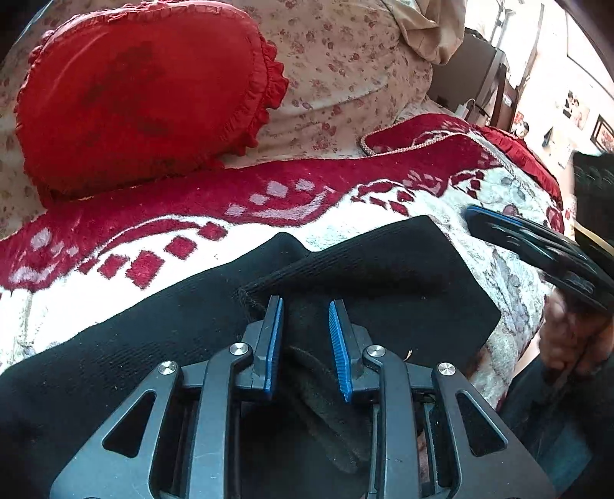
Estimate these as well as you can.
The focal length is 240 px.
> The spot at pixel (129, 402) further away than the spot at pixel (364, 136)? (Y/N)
N
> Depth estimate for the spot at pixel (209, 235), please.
Approximately 17.7 centimetres
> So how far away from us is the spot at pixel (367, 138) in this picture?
Approximately 49.7 centimetres
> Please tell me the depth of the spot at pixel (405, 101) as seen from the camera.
Approximately 56.7 centimetres
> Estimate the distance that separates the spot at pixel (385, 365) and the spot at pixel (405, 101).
Approximately 75.6 centimetres
